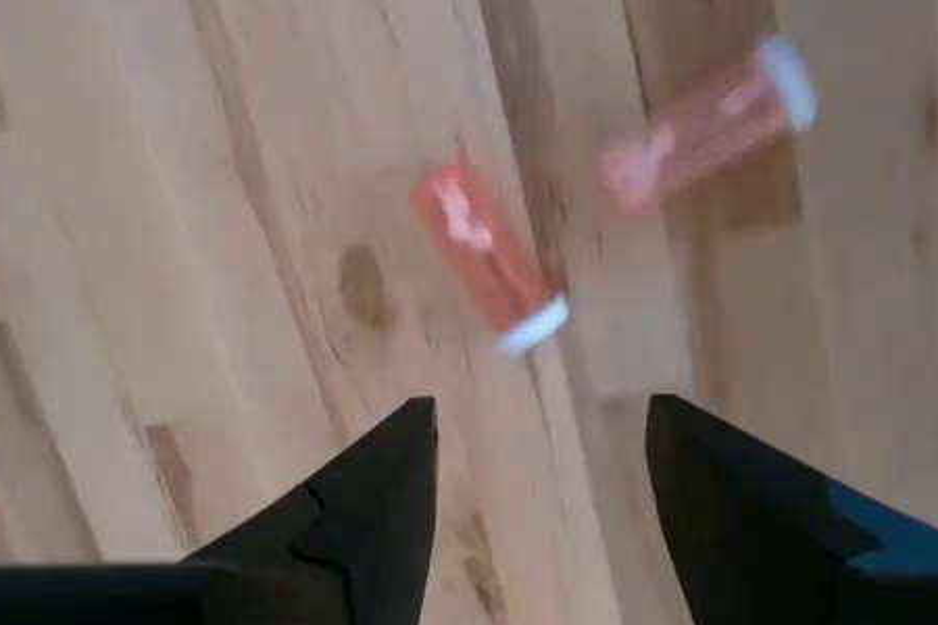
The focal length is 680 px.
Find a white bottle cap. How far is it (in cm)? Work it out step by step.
Pixel: (778, 57)
Endpoints: (767, 37), (812, 122)
Size in the image = √((812 - 767)² + (122 - 37)²) = 96 px
Physical size ≈ 3.0 cm
Depth = focal length · physical size / size in the image = 680 · 3.0 / 96 = 21.2 cm
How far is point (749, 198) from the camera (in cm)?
21.8
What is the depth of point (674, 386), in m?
0.238
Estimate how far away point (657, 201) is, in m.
0.222
